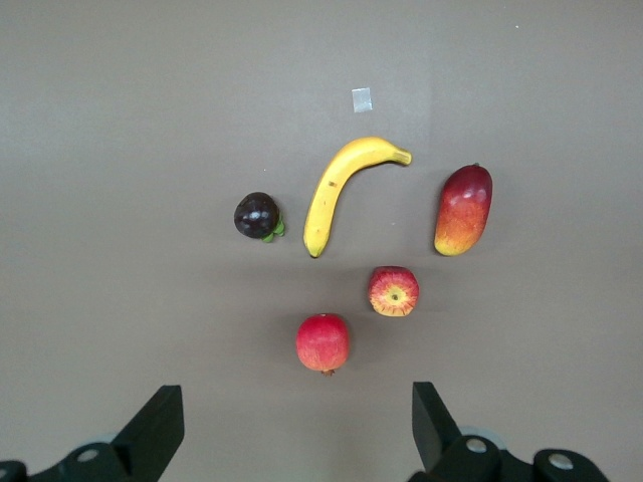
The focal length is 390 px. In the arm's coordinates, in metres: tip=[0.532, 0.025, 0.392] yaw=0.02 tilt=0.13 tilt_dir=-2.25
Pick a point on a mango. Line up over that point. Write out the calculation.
Mango: at (464, 210)
Spot straight below the gripper: (340, 237)
Offset right in the picture ≈ 0.157 m
Offset up in the picture ≈ 0.043 m
Picture right, in the arm's axes = (cos(yaw), sin(yaw)) = (cos(0.02), sin(0.02)) = (1.000, 0.020)
Picture up, in the arm's axes = (-sin(yaw), cos(yaw)) = (-0.020, 1.000)
Move = offset right · picture right + offset up · picture up = 0.157 · (1.000, 0.020) + 0.043 · (-0.020, 1.000) = (0.156, 0.046) m
New position = tip + move = (0.532, 0.025) + (0.156, 0.046) = (0.688, 0.071) m
Length of the move = √(0.156² + 0.046²) = 0.163 m
Lined up before the move (within 0.02 m)? 0.163 ≥ 0.02, so no
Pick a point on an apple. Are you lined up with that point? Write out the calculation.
Apple: at (394, 292)
Spot straight below the gripper: (340, 237)
Offset right in the picture ≈ 0.072 m
Offset up in the picture ≈ -0.062 m
Picture right, in the arm's axes = (cos(yaw), sin(yaw)) = (cos(0.02), sin(0.02)) = (1.000, 0.020)
Picture up, in the arm's axes = (-sin(yaw), cos(yaw)) = (-0.020, 1.000)
Move = offset right · picture right + offset up · picture up = 0.072 · (1.000, 0.020) + (-0.062) · (-0.020, 1.000) = (0.073, -0.061) m
New position = tip + move = (0.532, 0.025) + (0.073, -0.061) = (0.605, -0.036) m
Length of the move = √(0.073² + (-0.061)²) = 0.095 m
Lined up (within 0.02 m)? 0.095 ≥ 0.02, so no
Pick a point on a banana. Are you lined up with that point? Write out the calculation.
Banana: at (333, 185)
Spot straight below the gripper: (340, 237)
Offset right in the picture ≈ -0.006 m
Offset up in the picture ≈ 0.075 m
Picture right, in the arm's axes = (cos(yaw), sin(yaw)) = (cos(0.02), sin(0.02)) = (1.000, 0.020)
Picture up, in the arm's axes = (-sin(yaw), cos(yaw)) = (-0.020, 1.000)
Move = offset right · picture right + offset up · picture up = -0.006 · (1.000, 0.020) + 0.075 · (-0.020, 1.000) = (-0.007, 0.075) m
New position = tip + move = (0.532, 0.025) + (-0.007, 0.075) = (0.525, 0.100) m
Length of the move = √((-0.007)² + 0.075²) = 0.075 m
Lined up (within 0.02 m)? 0.075 ≥ 0.02, so no
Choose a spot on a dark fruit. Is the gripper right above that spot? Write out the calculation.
Dark fruit: at (257, 216)
Spot straight below the gripper: (340, 237)
Offset right in the picture ≈ -0.103 m
Offset up in the picture ≈ 0.037 m
Picture right, in the arm's axes = (cos(yaw), sin(yaw)) = (cos(0.02), sin(0.02)) = (1.000, 0.020)
Picture up, in the arm's axes = (-sin(yaw), cos(yaw)) = (-0.020, 1.000)
Move = offset right · picture right + offset up · picture up = -0.103 · (1.000, 0.020) + 0.037 · (-0.020, 1.000) = (-0.104, 0.035) m
New position = tip + move = (0.532, 0.025) + (-0.104, 0.035) = (0.428, 0.060) m
Length of the move = √((-0.104)² + 0.035²) = 0.110 m
Lined up (within 0.02 m)? 0.110 ≥ 0.02, so no
